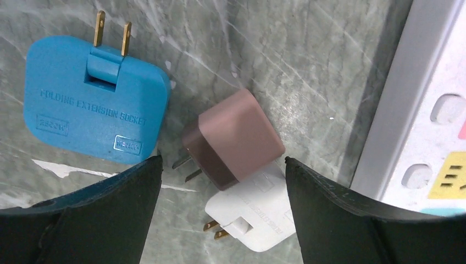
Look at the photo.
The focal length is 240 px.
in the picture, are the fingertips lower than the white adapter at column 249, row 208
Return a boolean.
False.
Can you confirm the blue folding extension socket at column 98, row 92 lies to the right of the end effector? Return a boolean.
False
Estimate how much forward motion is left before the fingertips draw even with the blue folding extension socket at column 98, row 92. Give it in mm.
Around 7 mm forward.
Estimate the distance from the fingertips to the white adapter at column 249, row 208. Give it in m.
The white adapter at column 249, row 208 is 0.04 m away.
